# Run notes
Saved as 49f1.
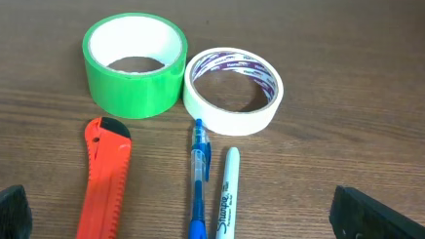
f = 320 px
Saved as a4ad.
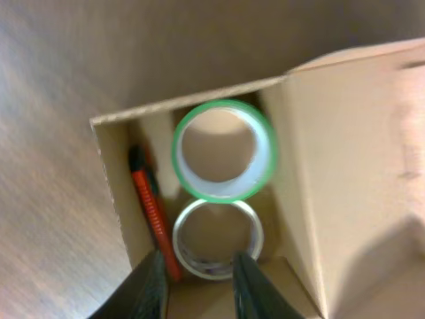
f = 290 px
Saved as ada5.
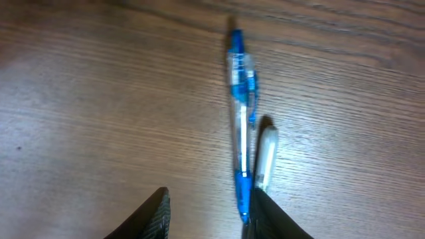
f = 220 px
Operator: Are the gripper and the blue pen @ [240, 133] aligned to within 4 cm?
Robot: yes
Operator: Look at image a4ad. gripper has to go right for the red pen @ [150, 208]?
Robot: no
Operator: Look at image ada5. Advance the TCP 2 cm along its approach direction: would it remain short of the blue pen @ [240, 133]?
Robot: yes
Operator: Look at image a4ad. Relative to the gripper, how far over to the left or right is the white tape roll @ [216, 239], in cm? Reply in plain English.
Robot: For the fingers to line up with the white tape roll @ [216, 239], the hand should shift 1.8 cm to the right.
